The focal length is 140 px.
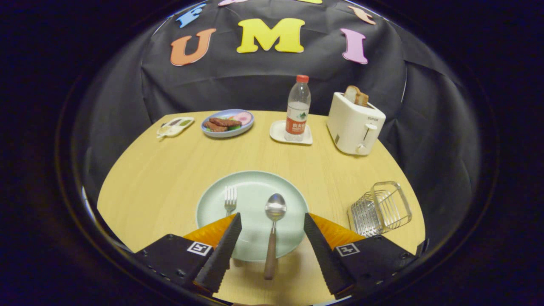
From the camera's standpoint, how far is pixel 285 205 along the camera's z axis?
25.7 centimetres

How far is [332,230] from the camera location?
0.315ft

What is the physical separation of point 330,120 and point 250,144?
0.32 m

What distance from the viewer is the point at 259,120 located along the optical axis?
0.57m

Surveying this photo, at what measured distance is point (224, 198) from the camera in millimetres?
262

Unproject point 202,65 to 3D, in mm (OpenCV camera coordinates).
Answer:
(-421, -594, 514)

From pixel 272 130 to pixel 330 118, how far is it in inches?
9.24

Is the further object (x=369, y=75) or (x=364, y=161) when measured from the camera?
(x=369, y=75)

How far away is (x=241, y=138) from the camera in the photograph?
457 mm

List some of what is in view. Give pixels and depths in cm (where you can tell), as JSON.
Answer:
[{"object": "pale green plate", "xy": [255, 187], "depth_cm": 29.2}, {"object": "metal fork", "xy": [230, 200], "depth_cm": 25.8}, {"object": "white toaster", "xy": [355, 124], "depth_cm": 32.1}, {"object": "wire cutlery holder", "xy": [380, 209]}, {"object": "water bottle", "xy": [297, 108]}, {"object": "small white dish", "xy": [175, 126], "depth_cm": 49.3}]

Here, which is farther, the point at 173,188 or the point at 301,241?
the point at 173,188

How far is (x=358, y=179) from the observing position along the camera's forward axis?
1.057 feet

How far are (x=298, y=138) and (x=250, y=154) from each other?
165mm

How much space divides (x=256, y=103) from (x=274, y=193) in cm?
61.1

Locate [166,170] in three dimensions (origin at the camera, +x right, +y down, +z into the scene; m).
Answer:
(-0.330, 0.050, 0.311)

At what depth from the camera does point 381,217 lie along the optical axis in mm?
130

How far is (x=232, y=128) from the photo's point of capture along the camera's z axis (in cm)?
47.6

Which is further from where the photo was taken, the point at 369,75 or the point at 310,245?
the point at 369,75
